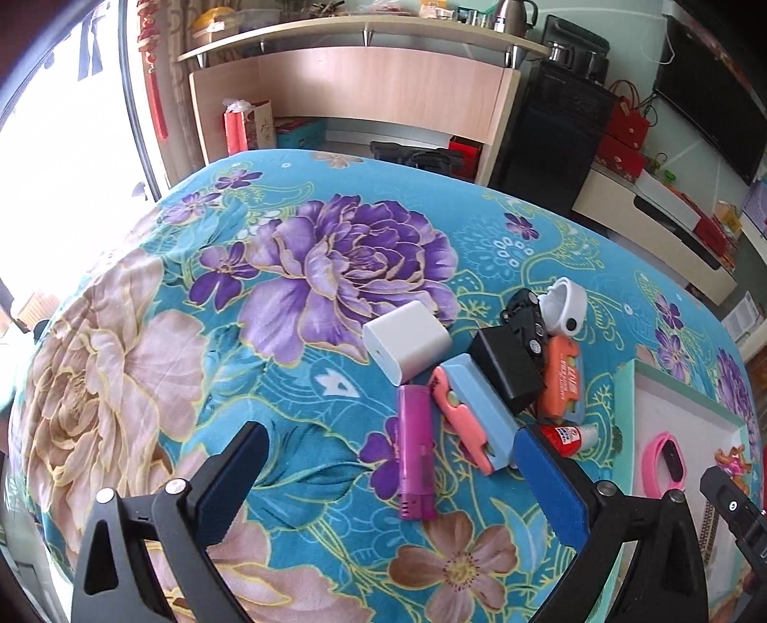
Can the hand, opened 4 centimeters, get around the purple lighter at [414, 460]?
yes
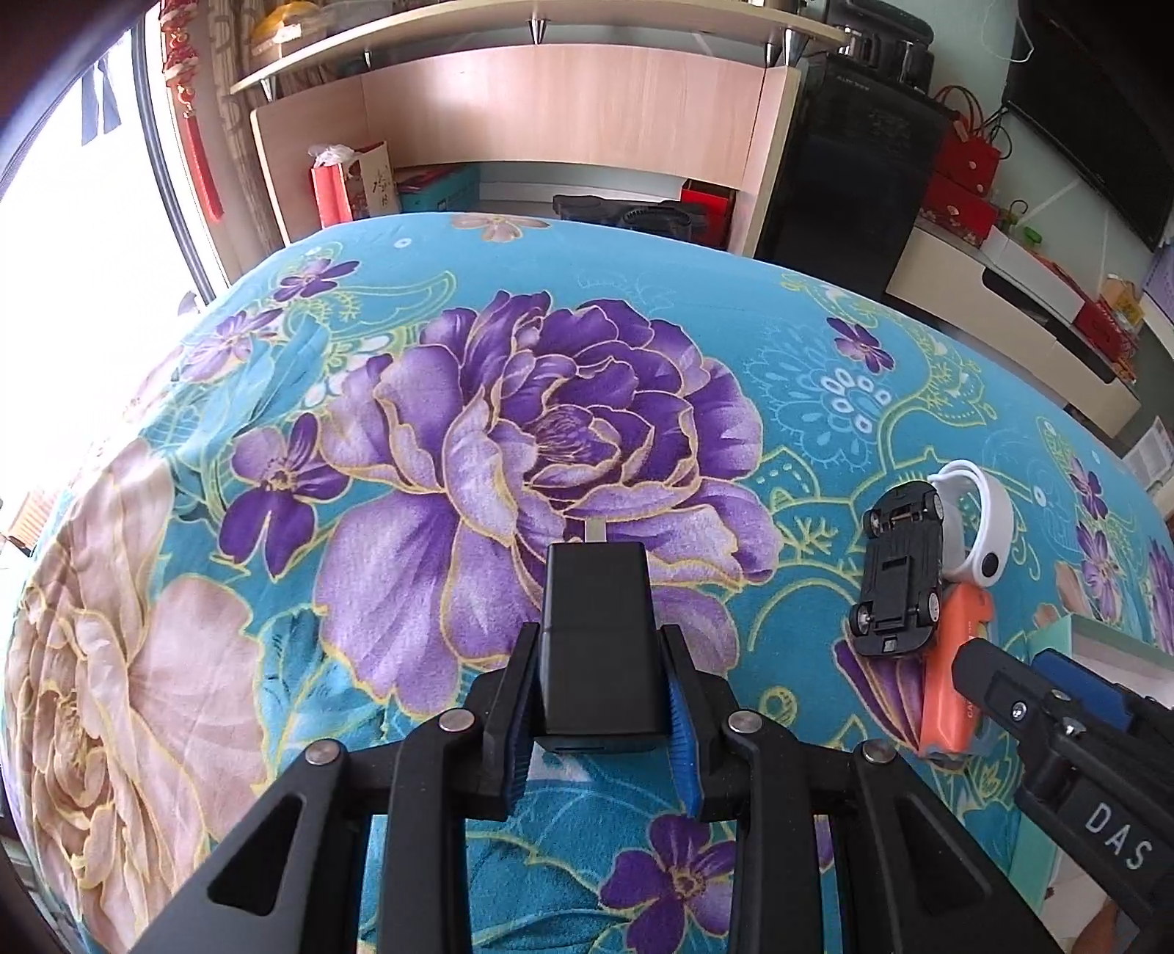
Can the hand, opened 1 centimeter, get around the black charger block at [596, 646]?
no
